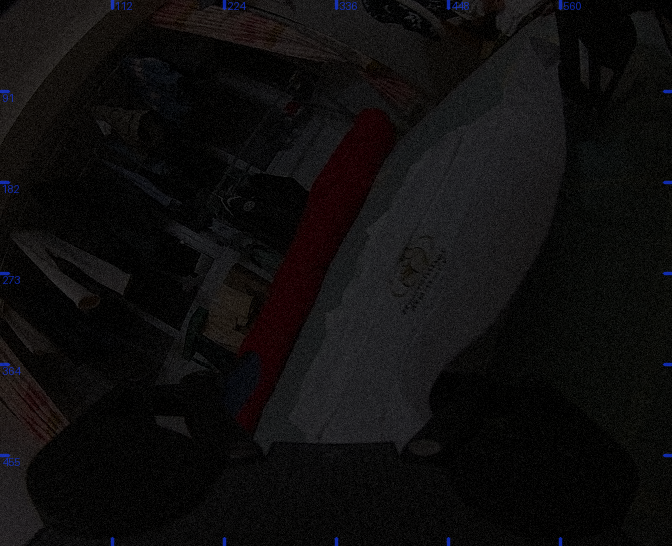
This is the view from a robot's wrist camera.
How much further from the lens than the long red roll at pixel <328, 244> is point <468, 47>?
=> Just about 0.252 m.
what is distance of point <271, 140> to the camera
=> The camera is 2.342 m from point <271, 140>.
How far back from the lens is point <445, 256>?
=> About 0.283 m.
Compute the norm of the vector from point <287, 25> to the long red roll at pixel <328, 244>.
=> 1.640 m or so.
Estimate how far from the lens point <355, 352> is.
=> Approximately 0.367 m.
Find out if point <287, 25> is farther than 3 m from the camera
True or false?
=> false
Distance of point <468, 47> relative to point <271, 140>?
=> Close to 1.709 m.
